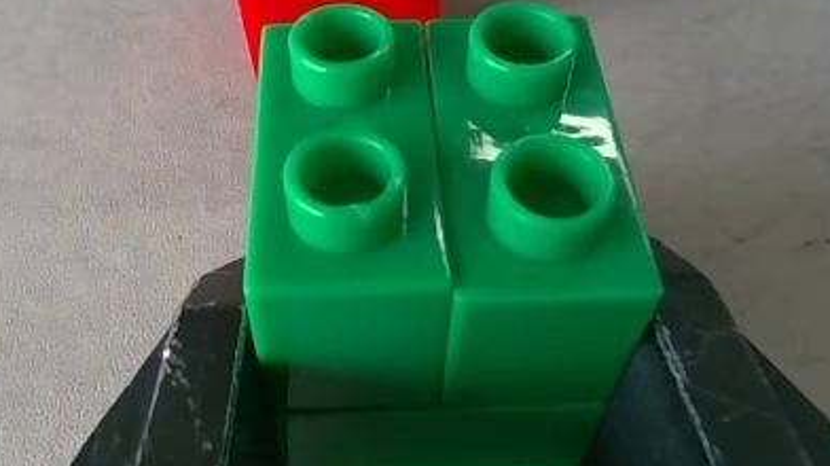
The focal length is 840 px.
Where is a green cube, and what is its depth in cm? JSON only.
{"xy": [346, 261], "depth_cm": 6.8}
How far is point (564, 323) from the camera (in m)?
0.069
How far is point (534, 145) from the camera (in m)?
0.070
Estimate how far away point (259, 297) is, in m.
0.068
